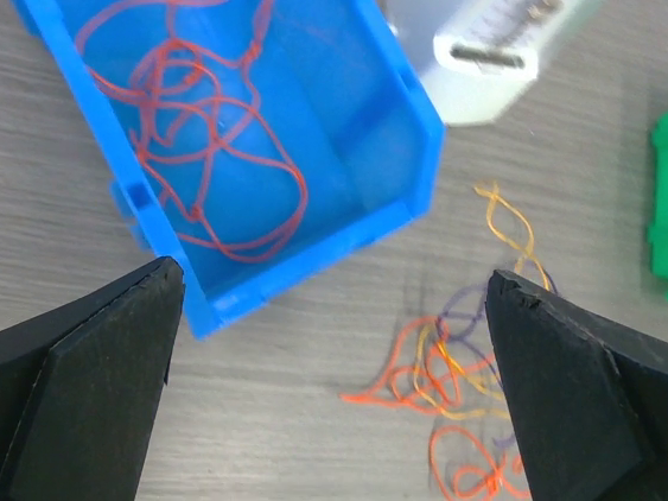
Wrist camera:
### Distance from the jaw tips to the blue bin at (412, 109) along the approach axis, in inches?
4.9 inches.

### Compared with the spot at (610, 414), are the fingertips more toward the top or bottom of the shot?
Top.

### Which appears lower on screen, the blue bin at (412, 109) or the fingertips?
The fingertips.

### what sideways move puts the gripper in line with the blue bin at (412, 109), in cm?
3.8 centimeters right.

